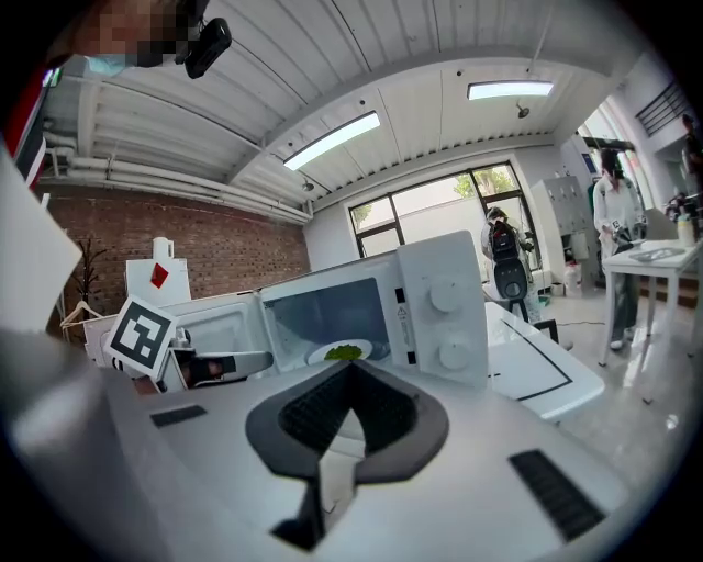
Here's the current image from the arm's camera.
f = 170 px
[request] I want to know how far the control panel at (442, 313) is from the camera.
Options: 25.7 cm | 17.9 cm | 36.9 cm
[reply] 17.9 cm
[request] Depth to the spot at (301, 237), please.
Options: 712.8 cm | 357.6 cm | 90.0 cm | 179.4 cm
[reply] 357.6 cm
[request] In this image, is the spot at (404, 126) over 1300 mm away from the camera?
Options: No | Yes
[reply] Yes
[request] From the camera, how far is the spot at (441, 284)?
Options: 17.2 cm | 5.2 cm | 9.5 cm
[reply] 17.2 cm
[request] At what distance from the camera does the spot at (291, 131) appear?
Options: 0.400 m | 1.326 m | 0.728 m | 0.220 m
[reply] 1.326 m
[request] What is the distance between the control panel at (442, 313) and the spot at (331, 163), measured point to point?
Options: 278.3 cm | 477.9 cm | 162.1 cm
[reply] 278.3 cm
